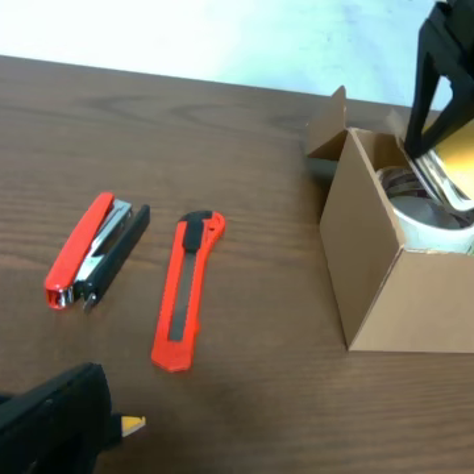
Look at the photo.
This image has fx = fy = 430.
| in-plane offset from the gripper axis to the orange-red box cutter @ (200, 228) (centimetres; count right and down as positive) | (-8, 7) |
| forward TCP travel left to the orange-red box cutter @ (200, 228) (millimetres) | 236 |
